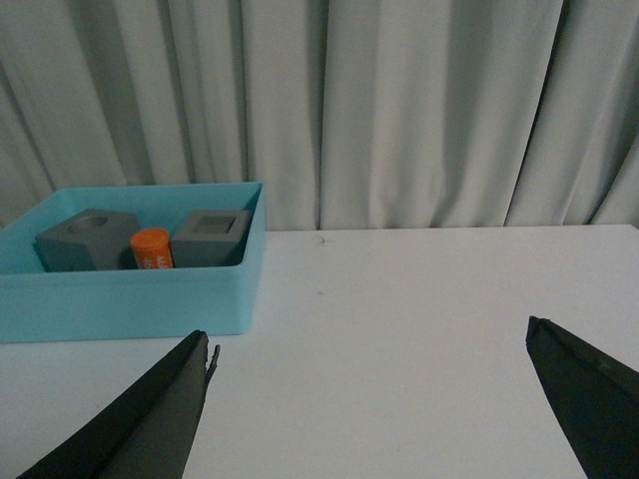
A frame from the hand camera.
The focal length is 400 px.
What distance is the blue box near (218, 289) from the robot's fingertips? 349 millimeters
What's the distance from the claw tips to the orange cylinder near (150, 243)? 449 millimeters
